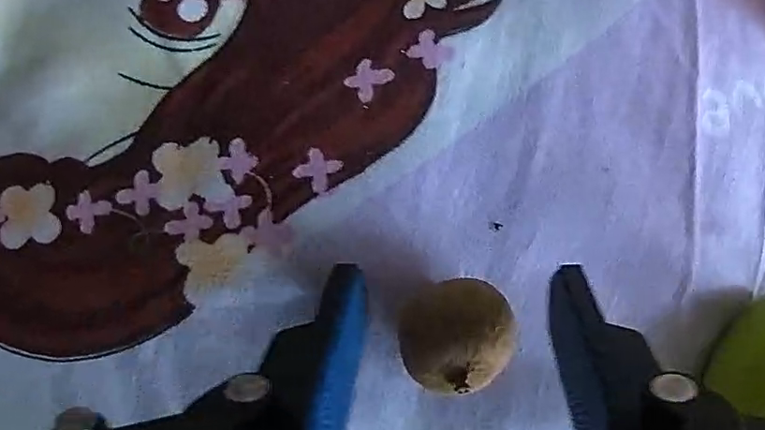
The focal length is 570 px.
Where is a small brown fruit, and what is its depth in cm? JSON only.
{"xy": [456, 348], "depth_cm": 11.2}
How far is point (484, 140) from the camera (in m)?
0.14
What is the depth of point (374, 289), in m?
0.13
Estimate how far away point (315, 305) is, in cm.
12.2
